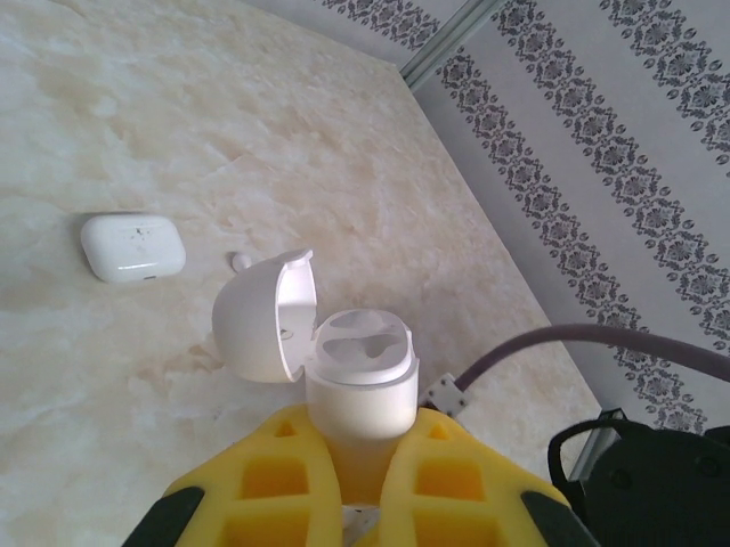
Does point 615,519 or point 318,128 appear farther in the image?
point 318,128

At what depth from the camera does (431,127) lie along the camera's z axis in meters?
0.82

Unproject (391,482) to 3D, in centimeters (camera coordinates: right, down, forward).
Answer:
(0.5, 3.0, 6.6)

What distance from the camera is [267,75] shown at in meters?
0.52

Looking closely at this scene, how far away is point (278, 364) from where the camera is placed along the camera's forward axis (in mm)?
80

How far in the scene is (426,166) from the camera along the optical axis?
27.84 inches

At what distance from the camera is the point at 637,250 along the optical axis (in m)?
0.71

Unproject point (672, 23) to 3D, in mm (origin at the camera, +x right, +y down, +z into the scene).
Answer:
(459, -370, 647)

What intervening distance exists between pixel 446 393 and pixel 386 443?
17.3 cm

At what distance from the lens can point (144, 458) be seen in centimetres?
24.0

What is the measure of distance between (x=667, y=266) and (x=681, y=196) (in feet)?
0.35

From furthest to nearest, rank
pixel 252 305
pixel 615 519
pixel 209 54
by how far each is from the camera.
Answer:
pixel 209 54
pixel 615 519
pixel 252 305

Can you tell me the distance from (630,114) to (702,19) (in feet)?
0.46

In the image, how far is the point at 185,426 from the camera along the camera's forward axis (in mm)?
263

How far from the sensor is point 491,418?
48.2 centimetres

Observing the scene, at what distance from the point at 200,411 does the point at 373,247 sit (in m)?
0.27

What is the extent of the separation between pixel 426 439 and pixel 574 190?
787 mm

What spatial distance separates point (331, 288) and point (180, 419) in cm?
18.4

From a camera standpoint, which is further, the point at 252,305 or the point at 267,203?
the point at 267,203

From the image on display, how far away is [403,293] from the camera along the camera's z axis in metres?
0.48

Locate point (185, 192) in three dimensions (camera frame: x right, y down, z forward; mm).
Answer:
(-135, -67, 350)

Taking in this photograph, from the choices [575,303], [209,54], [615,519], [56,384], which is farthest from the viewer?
[575,303]

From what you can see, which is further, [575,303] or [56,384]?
[575,303]
